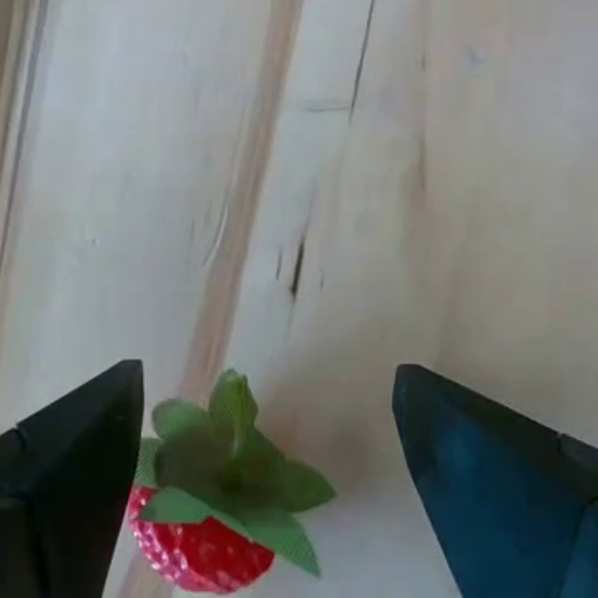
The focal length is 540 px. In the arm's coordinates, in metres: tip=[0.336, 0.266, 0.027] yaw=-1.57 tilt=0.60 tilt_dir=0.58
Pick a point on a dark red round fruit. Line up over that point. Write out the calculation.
Dark red round fruit: pixel (200, 555)
Where the gripper would land: (282, 396)
Error right in the image ≈ -0.008 m
Error up in the image ≈ -0.026 m
Image right, in the arm's axes = (cos(yaw), sin(yaw)) = (cos(-1.57), sin(-1.57)) = (0.001, -1.000)
Image up, in the arm's axes = (-sin(yaw), cos(yaw)) = (1.000, 0.001)
Move = error right × image right + error up × image up = -0.008 × (0.001, -1.000) + (-0.026) × (1.000, 0.001) = (-0.026, 0.008) m
New position = tip + move = (0.336, 0.266) + (-0.026, 0.008) = (0.310, 0.274) m
Length of the move = √((-0.026)² + 0.008²) = 0.027 m
Lined up already (within 0.02 m)? 0.027 ≥ 0.02, so no
